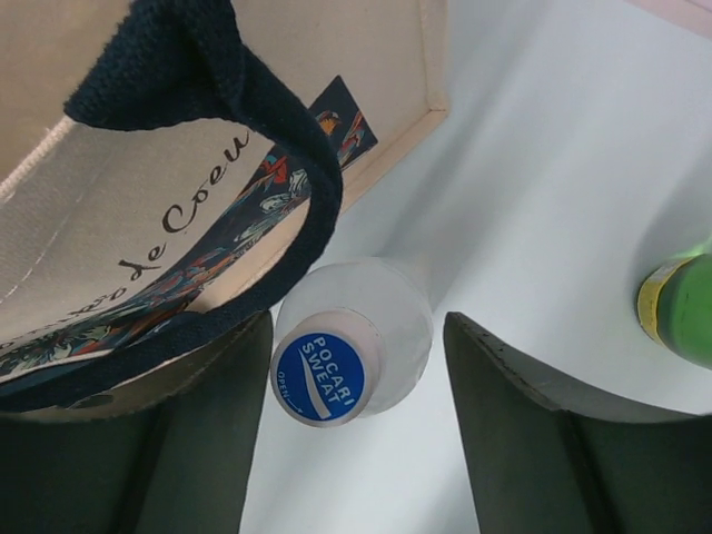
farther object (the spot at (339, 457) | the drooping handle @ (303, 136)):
The spot at (339, 457)
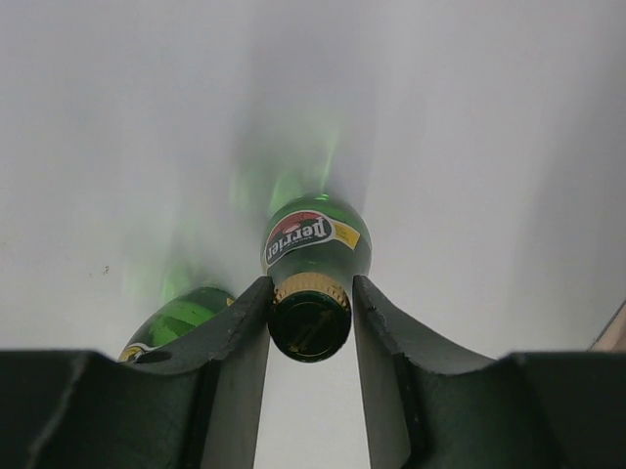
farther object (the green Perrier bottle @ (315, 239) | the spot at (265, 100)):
The spot at (265, 100)
